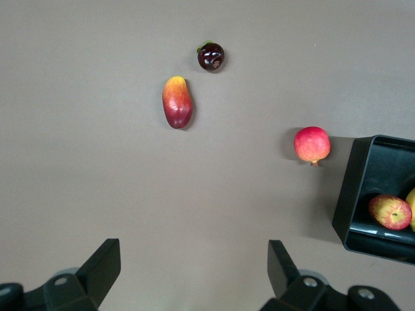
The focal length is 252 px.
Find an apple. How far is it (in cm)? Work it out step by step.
Pixel: (390, 212)
Edge pixels: (382, 226), (397, 197)
Apparent size = sqrt((397 - 382)^2 + (226 - 197)^2) = 33 px
Physical size ≈ 7.0 cm
Depth = focal length * physical size / apparent size = 252 * 7.0 / 33 = 53.5 cm
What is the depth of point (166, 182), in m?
0.655
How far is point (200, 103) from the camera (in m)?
0.619
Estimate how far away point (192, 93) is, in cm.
61.8
